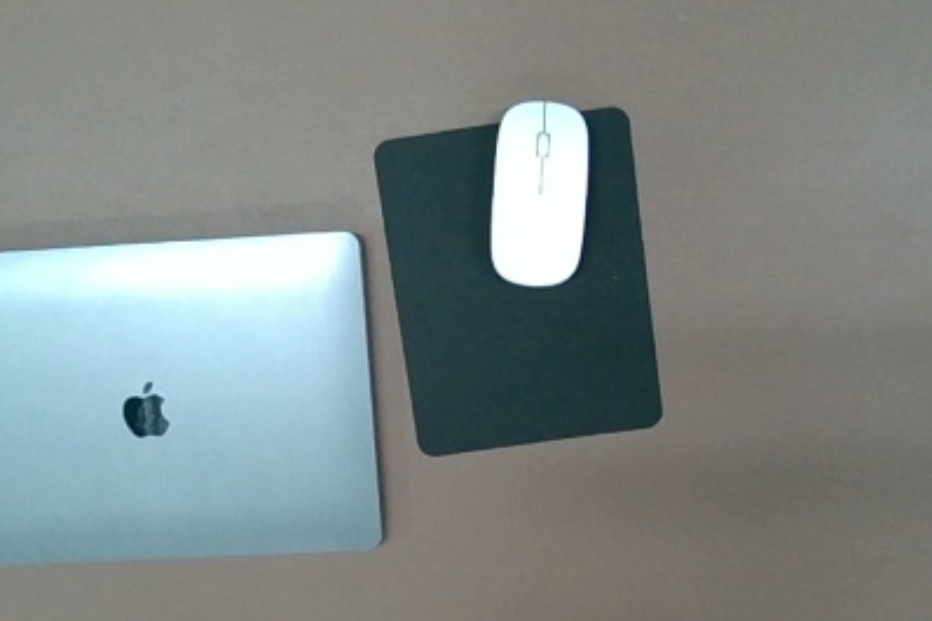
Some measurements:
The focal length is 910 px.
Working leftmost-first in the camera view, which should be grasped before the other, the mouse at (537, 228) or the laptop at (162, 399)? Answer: the laptop
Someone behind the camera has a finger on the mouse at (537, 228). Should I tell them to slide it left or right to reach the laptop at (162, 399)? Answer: left
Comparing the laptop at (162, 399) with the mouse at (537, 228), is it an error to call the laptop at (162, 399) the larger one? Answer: no
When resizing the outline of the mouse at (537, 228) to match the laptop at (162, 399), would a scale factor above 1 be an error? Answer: no
